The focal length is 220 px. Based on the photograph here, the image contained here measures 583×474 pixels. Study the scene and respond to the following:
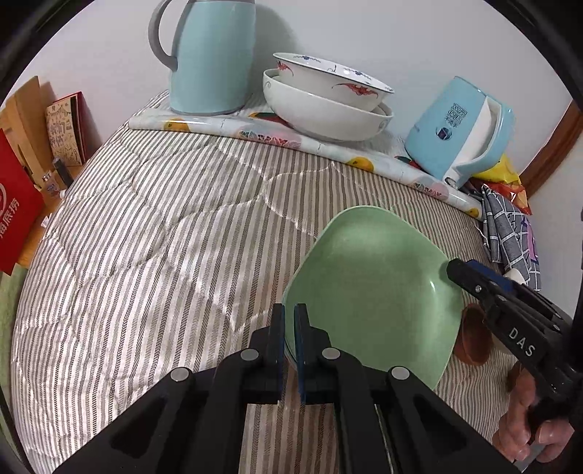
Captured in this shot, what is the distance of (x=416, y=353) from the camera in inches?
5.97

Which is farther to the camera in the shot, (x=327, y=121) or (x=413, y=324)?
(x=327, y=121)

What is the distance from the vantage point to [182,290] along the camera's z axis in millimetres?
157

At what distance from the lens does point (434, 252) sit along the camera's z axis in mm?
165

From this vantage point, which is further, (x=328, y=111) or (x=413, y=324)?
(x=328, y=111)

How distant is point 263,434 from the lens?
12.0 centimetres

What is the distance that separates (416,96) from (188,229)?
473mm

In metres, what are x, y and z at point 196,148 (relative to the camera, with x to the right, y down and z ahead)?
(-0.110, -0.128, 0.233)

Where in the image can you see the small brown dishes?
(474, 338)

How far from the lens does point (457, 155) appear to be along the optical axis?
0.853ft

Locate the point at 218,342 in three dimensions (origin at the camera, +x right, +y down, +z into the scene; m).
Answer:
(-0.049, 0.063, 0.146)

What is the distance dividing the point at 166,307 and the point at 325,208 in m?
0.177

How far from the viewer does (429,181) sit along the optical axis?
27.4cm

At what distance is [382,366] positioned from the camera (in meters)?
0.145

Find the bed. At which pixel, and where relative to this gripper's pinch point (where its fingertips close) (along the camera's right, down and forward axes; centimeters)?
[146,255], offset (-11.9, -3.3, 3.2)

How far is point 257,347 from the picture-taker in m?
0.083

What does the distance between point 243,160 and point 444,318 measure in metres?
0.260

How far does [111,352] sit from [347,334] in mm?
183
